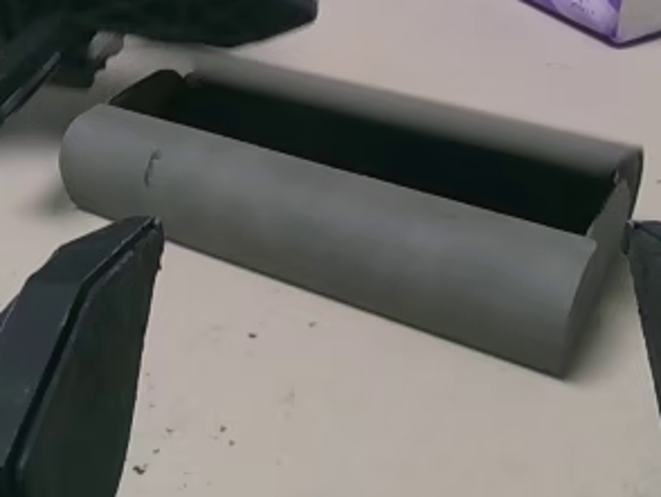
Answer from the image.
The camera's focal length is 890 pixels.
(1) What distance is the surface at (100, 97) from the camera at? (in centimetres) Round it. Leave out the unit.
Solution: 32
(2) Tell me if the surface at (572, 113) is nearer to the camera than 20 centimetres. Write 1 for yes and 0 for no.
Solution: 0
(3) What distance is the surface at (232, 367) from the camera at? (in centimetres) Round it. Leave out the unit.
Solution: 21
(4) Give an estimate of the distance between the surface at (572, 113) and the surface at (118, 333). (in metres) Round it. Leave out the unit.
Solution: 0.23
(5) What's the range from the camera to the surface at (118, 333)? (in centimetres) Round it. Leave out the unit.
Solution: 11
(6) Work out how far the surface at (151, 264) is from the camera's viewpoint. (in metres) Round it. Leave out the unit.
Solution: 0.12
